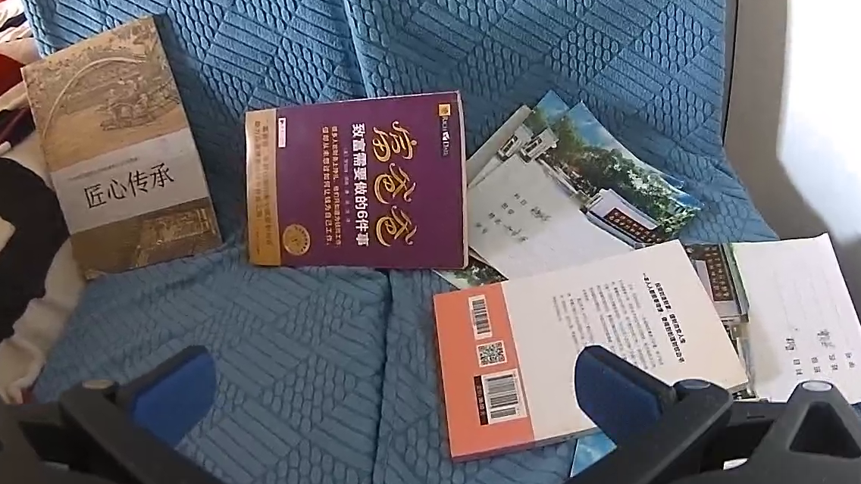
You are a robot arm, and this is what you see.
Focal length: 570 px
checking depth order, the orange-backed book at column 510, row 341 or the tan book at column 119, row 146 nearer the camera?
orange-backed book
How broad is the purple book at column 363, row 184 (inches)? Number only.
5.7
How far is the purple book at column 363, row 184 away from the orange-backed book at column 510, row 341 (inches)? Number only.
7.4
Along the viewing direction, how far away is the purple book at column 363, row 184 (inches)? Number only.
19.3
